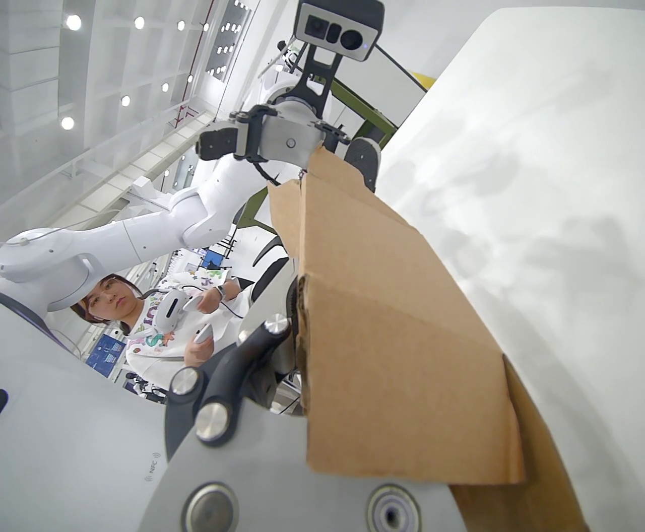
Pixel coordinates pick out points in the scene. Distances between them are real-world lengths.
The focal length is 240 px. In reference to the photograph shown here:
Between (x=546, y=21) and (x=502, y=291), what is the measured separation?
1.139ft

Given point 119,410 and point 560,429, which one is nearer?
point 560,429

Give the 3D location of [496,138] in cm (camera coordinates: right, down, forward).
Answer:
(20.9, -13.1, 27.3)

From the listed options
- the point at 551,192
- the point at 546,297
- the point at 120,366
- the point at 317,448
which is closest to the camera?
the point at 317,448

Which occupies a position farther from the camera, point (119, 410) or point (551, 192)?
point (119, 410)

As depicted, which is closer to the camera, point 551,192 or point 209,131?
point 209,131

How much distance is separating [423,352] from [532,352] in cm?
17.6

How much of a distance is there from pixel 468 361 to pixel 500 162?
27.3 centimetres

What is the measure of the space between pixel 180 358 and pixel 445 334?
3.065ft

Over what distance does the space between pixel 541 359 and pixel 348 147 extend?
0.225m

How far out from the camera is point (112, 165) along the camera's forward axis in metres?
4.358

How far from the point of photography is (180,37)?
4.406m

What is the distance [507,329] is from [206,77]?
6.870 meters

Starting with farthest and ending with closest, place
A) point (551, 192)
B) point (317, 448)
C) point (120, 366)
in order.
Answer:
point (120, 366) → point (551, 192) → point (317, 448)

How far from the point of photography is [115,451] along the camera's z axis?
0.297m

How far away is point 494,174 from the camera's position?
259 mm

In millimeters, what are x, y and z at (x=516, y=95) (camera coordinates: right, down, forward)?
(234, -182, 266)

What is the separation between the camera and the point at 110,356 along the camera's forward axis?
3765 mm

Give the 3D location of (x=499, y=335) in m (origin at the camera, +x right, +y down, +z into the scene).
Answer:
(0.155, 0.075, 0.198)

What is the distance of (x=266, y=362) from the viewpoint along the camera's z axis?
0.246ft

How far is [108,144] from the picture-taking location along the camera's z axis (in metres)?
4.122

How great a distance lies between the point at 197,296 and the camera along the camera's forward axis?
83.0 cm

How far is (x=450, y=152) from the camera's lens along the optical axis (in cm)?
32.9
